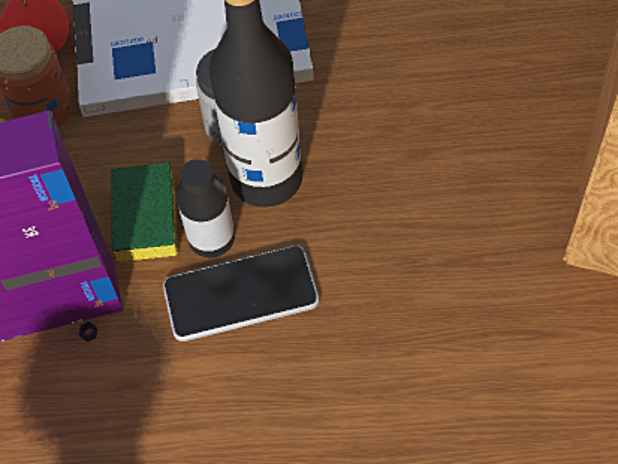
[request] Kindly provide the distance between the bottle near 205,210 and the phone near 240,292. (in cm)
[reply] Approximately 9.7 cm
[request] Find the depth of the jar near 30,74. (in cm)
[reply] Approximately 110.8 cm
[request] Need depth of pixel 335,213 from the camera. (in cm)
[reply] Approximately 113.1 cm
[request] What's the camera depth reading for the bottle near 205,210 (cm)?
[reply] Approximately 103.5 cm
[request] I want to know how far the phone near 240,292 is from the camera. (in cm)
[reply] Approximately 108.2 cm
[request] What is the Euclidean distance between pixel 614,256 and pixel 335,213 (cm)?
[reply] Approximately 26.9 cm
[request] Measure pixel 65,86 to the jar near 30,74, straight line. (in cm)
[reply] Approximately 6.6 cm
